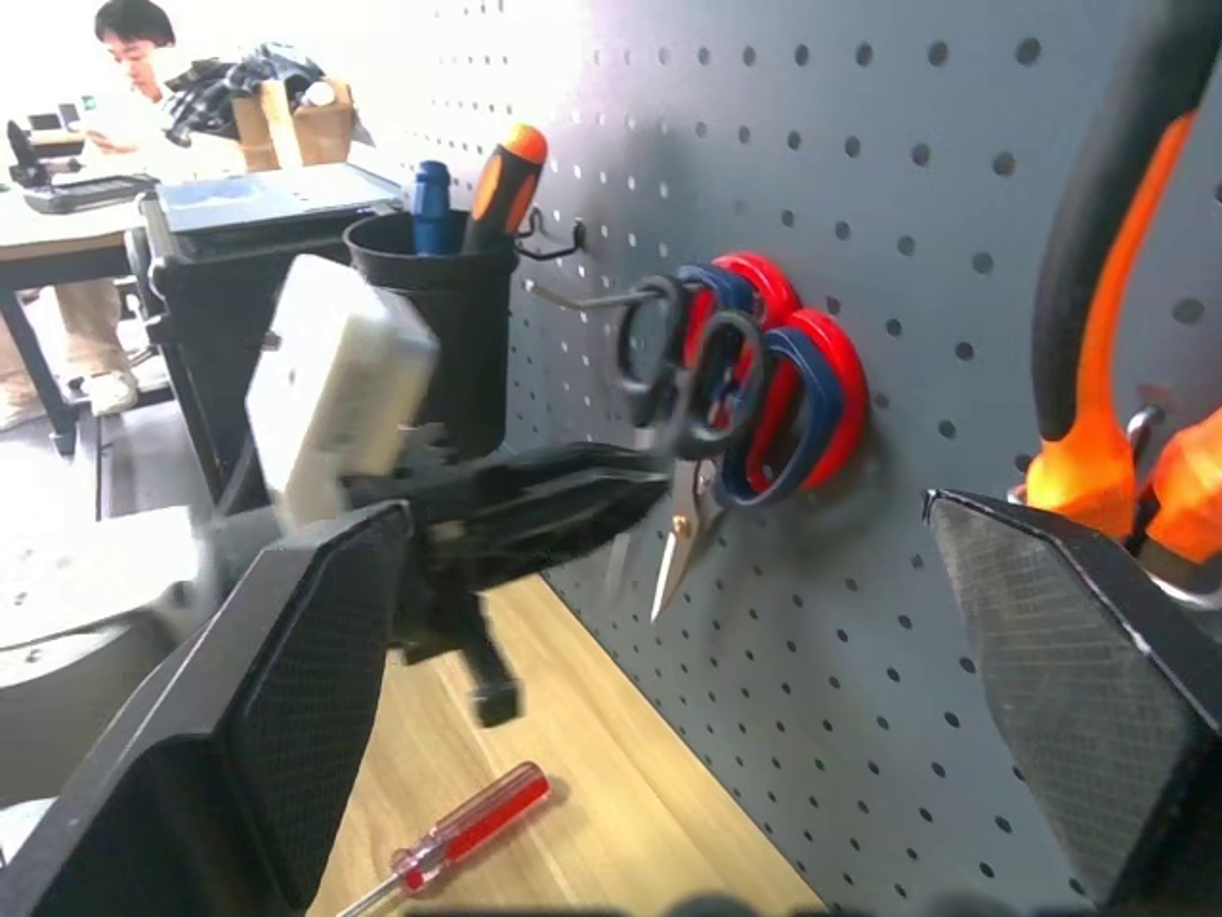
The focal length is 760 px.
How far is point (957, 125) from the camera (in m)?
0.21
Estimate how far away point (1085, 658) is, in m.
0.07
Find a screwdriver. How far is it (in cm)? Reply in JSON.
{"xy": [516, 163], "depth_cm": 35.0}
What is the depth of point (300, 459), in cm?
20.6
